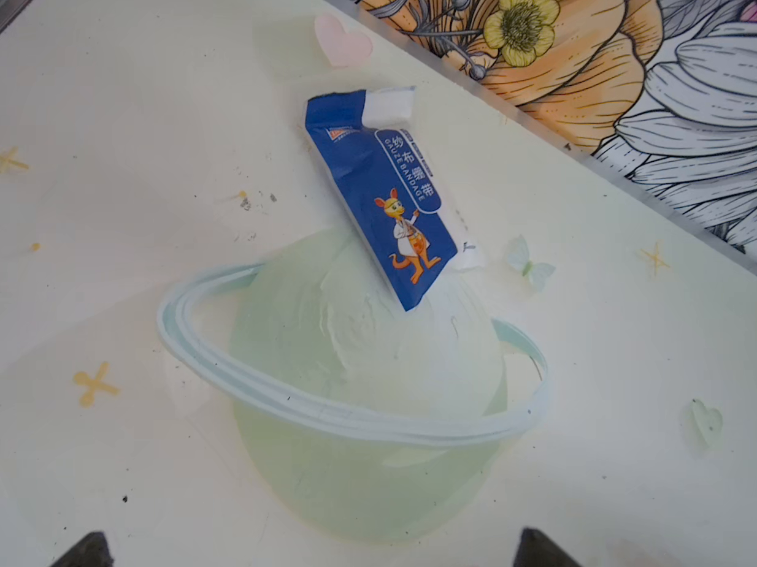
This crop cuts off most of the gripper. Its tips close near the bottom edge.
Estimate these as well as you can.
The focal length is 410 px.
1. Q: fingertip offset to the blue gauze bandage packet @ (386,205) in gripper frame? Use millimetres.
Go 46 mm right, 30 mm up and 217 mm forward.
